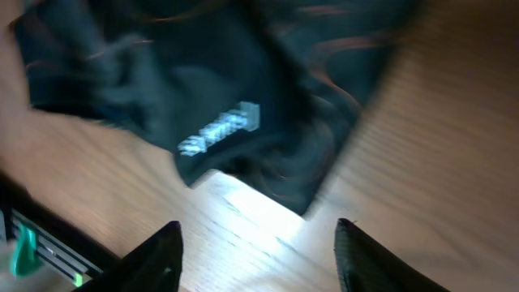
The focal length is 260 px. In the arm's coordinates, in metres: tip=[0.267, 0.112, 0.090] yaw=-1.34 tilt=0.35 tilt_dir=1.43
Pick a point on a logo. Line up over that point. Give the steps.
Logo: pixel (240, 118)
Where the gripper would land: (302, 157)
Error right in the picture ≈ -0.033 m
Error up in the picture ≈ 0.029 m
Picture right, in the arm's axes = (cos(yaw), sin(yaw)) = (cos(-1.34), sin(-1.34)) = (0.229, -0.973)
Picture up, in the arm's axes = (-sin(yaw), cos(yaw)) = (0.973, 0.229)
Move = error right · picture right + error up · picture up = -0.033 · (0.229, -0.973) + 0.029 · (0.973, 0.229) = (0.021, 0.039) m
Target = tip + move = (0.267, 0.112) + (0.021, 0.039) = (0.288, 0.151) m
Length of the move = √(0.021² + 0.039²) = 0.044 m
Lined up to begin with (within 0.02 m)? 0.044 ≥ 0.02, so no
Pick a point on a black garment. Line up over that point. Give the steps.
Black garment: pixel (150, 71)
Where the gripper would land: (302, 157)
Error right in the picture ≈ -0.094 m
Error up in the picture ≈ 0.056 m
Picture right, in the arm's axes = (cos(yaw), sin(yaw)) = (cos(-1.34), sin(-1.34)) = (0.229, -0.973)
Picture up, in the arm's axes = (-sin(yaw), cos(yaw)) = (0.973, 0.229)
Move = error right · picture right + error up · picture up = -0.094 · (0.229, -0.973) + 0.056 · (0.973, 0.229) = (0.033, 0.104) m
Target = tip + move = (0.267, 0.112) + (0.033, 0.104) = (0.300, 0.216) m
Length of the move = √(0.033² + 0.104²) = 0.109 m
Lined up to begin with (within 0.02 m)? 0.109 ≥ 0.02, so no
